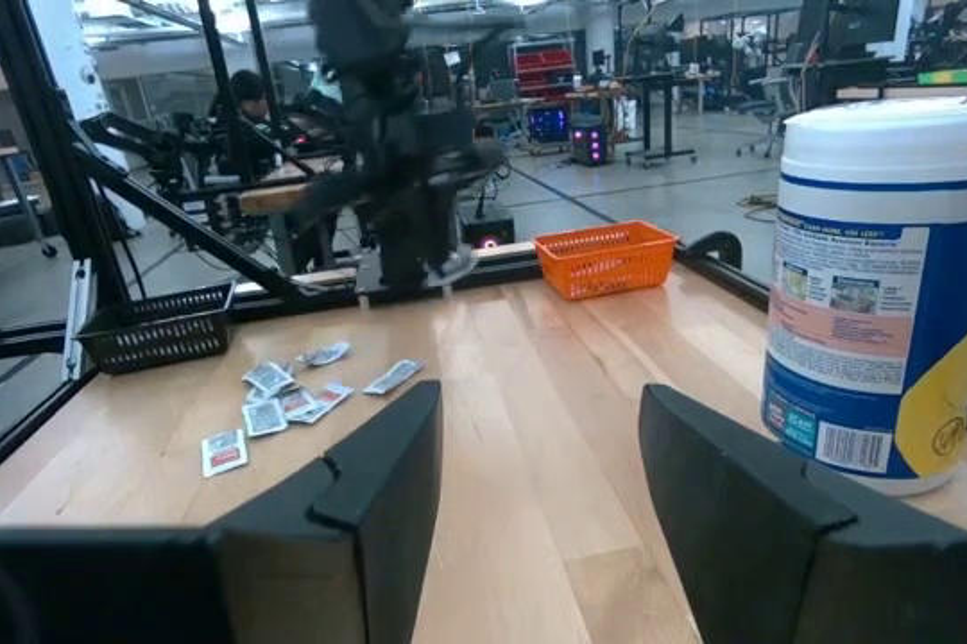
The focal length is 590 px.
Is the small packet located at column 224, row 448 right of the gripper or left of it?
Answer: left
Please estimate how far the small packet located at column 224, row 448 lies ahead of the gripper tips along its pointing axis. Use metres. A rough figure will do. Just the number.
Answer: 0.30
